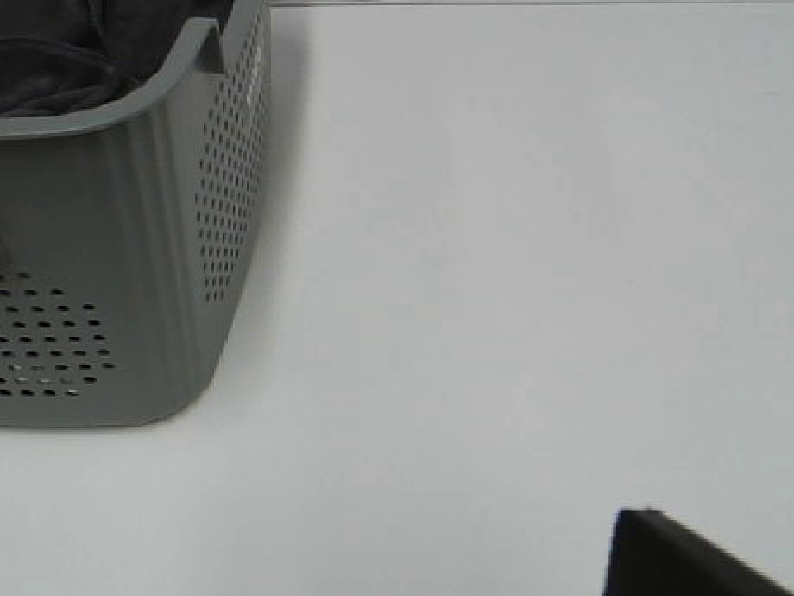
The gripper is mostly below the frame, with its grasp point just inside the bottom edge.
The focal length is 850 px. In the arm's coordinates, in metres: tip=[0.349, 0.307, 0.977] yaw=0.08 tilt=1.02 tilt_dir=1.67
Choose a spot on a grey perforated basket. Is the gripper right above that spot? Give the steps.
Grey perforated basket: at (99, 284)
Going straight down, the gripper lands: below the image
Error right in the image ≈ -0.080 m
Error up in the image ≈ 0.177 m
Image right, in the arm's axes = (cos(yaw), sin(yaw)) = (cos(0.08), sin(0.08)) = (0.997, 0.080)
Image up, in the arm's axes = (-sin(yaw), cos(yaw)) = (-0.080, 0.997)
Move = error right × image right + error up × image up = -0.080 × (0.997, 0.080) + 0.177 × (-0.080, 0.997) = (-0.094, 0.170) m
Goal = tip + move = (0.349, 0.307) + (-0.094, 0.170) = (0.255, 0.477) m
Distance to move = √((-0.094)² + 0.170²) = 0.194 m
Lined up (within 0.02 m)? 0.194 ≥ 0.02, so no
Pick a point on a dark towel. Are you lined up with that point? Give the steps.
Dark towel: at (12, 35)
Going straight down, the gripper lands: below the image
Error right in the image ≈ -0.164 m
Error up in the image ≈ 0.386 m
Image right, in the arm's axes = (cos(yaw), sin(yaw)) = (cos(0.08), sin(0.08)) = (0.997, 0.080)
Image up, in the arm's axes = (-sin(yaw), cos(yaw)) = (-0.080, 0.997)
Move = error right × image right + error up × image up = -0.164 × (0.997, 0.080) + 0.386 × (-0.080, 0.997) = (-0.194, 0.372) m
Goal = tip + move = (0.349, 0.307) + (-0.194, 0.372) = (0.155, 0.679) m
Distance to move = √((-0.194)² + 0.372²) = 0.420 m
Lined up (within 0.02 m)? 0.420 ≥ 0.02, so no
